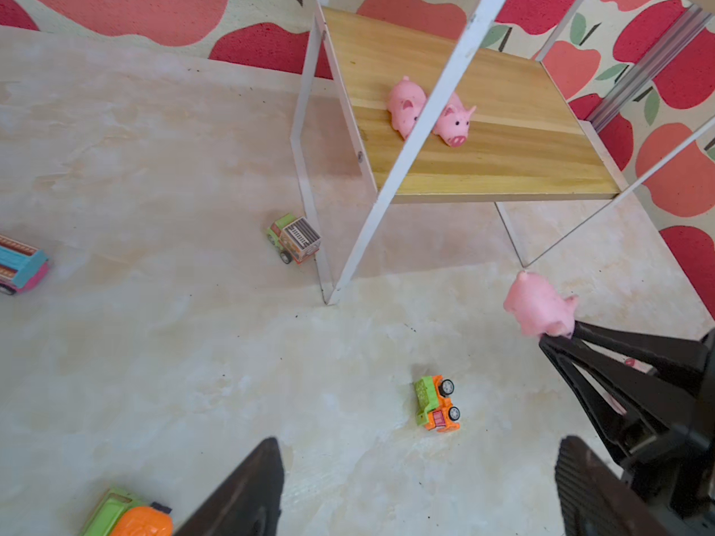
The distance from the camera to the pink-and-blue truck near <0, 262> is 30.3cm.
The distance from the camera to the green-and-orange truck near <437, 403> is 35.2cm.
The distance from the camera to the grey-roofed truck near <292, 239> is 37.2cm.
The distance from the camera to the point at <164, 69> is 46.1cm.
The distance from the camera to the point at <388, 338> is 39.5cm.
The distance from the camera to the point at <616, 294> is 53.3cm.
